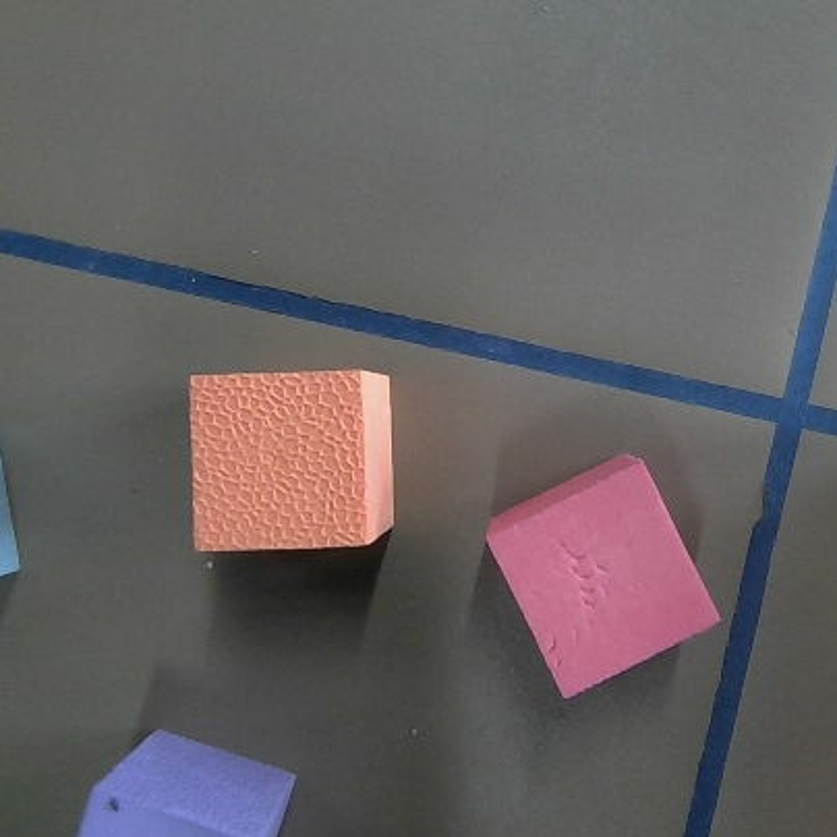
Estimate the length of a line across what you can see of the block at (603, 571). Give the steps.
Real size ≈ 5.8 cm
Edge pixels: (523, 611), (677, 535)
Apparent size = √((677 - 523)² + (611 - 535)²) = 172 px
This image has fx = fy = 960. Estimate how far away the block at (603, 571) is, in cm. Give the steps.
Depth = focal length · real size / apparent size = 960 · 5.8 / 172 = 32.4 cm
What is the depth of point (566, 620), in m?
0.324
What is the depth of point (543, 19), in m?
0.380
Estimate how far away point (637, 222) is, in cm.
38.0
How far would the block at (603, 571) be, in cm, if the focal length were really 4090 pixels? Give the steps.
Depth = focal length · real size / apparent size = 4090 · 5.8 / 172 = 137.9 cm
